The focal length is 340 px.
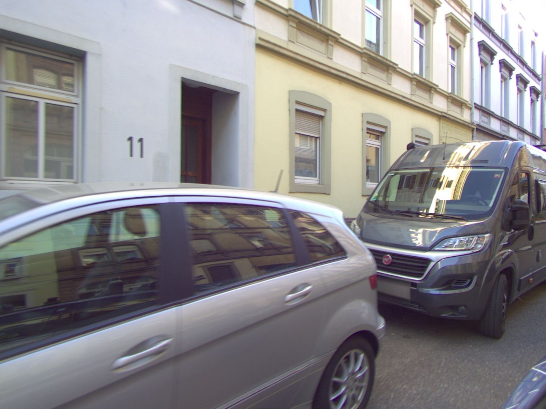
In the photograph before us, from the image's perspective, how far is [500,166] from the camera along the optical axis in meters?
4.42

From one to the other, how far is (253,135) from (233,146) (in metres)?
0.44

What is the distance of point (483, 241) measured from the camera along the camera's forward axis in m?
3.83

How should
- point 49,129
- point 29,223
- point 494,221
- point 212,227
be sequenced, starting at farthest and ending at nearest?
point 49,129, point 494,221, point 212,227, point 29,223

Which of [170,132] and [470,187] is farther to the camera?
[470,187]

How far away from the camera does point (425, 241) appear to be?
3939 millimetres

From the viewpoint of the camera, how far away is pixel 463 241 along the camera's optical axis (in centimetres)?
401

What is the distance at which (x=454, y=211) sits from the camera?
4246mm

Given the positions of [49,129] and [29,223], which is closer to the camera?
[29,223]

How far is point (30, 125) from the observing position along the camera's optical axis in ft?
16.0

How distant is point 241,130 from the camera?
6396 mm

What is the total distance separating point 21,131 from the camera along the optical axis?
15.8ft

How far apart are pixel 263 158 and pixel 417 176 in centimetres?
299

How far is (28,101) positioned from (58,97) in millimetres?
522

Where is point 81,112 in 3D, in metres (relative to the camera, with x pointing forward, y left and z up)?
(4.90, 2.79, 1.29)

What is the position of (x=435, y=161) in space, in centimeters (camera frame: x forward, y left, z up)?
(507, -243, 63)

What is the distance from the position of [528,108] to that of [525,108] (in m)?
0.44

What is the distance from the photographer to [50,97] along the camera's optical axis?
182 inches

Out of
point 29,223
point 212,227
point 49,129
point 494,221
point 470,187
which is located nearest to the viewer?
point 29,223

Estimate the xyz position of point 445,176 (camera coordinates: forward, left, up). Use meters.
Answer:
(7.10, -3.62, 0.57)

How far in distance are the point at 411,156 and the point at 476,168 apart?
1.04m

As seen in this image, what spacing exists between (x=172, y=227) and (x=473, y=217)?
139 inches
